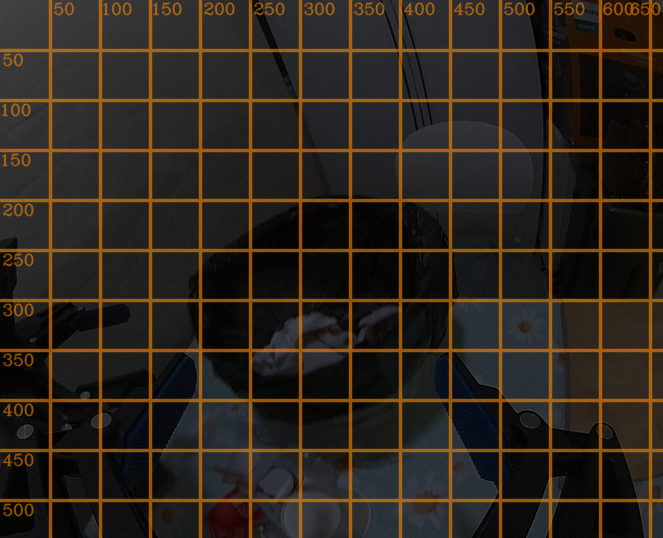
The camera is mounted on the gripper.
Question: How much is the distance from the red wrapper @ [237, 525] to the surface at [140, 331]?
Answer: roughly 0.354m

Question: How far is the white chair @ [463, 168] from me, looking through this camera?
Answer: roughly 0.780m

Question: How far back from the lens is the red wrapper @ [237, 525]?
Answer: roughly 0.252m

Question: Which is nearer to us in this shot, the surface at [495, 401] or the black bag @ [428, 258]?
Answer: the surface at [495, 401]

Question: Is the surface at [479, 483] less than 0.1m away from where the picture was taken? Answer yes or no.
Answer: no

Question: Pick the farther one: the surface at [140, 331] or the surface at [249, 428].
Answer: the surface at [140, 331]

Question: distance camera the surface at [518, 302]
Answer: roughly 0.385m

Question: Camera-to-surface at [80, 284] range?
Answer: roughly 0.352m

